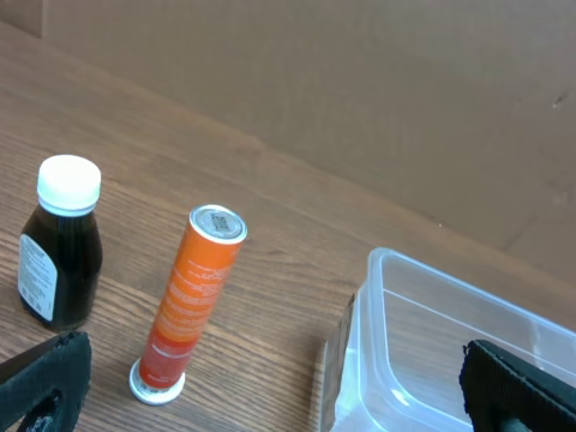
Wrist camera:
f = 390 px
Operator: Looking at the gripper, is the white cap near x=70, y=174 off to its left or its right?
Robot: For the white cap near x=70, y=174, it's left.
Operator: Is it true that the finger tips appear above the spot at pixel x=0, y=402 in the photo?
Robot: Yes.
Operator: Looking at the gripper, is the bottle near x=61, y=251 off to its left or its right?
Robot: For the bottle near x=61, y=251, it's left.
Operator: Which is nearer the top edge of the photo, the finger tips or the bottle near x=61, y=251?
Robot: The bottle near x=61, y=251 is nearer the top of the photo than the finger tips.
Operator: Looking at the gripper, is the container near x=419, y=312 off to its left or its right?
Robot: For the container near x=419, y=312, it's right.
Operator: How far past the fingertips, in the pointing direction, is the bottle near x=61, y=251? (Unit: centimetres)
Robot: Around 11.3cm forward.
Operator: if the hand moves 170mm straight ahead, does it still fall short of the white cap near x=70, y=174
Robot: no
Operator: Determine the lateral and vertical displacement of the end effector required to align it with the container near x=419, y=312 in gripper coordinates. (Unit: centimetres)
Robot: Move the gripper 10.9cm right and 12.3cm down.
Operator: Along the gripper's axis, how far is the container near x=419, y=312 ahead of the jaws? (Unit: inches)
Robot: Approx. 6.4in.
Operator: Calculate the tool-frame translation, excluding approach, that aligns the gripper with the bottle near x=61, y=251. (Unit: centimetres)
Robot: Move the gripper 11.8cm left and 3.9cm down.
